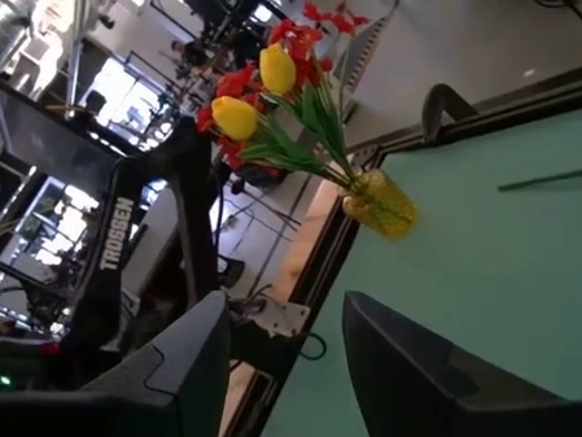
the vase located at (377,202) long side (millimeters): 98
